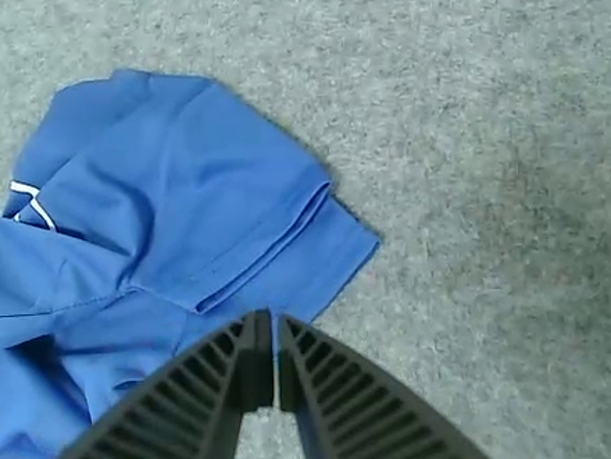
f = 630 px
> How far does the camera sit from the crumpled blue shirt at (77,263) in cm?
33.6
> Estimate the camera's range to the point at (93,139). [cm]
36.0
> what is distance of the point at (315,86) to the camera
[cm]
36.9
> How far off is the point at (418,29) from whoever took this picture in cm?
36.5
